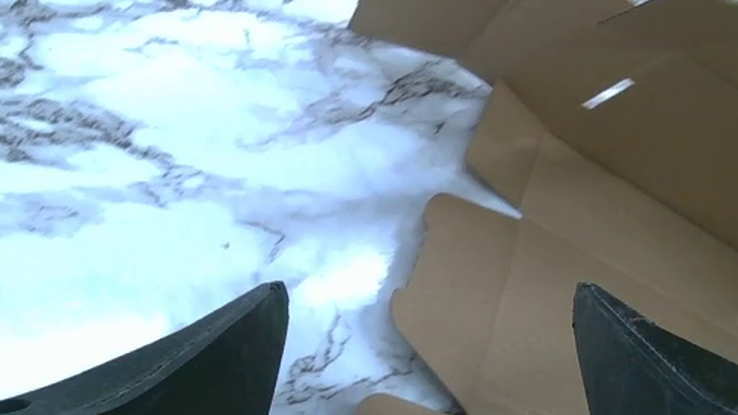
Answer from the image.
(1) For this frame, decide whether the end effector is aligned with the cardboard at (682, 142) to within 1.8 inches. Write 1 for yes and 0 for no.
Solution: 0
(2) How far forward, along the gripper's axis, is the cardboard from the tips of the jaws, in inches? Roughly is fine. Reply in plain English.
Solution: About 4 inches.
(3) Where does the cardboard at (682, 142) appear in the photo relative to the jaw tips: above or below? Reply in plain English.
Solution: The cardboard at (682, 142) appears above the jaw tips in the photo.
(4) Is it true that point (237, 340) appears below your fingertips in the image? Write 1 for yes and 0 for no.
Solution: 1.
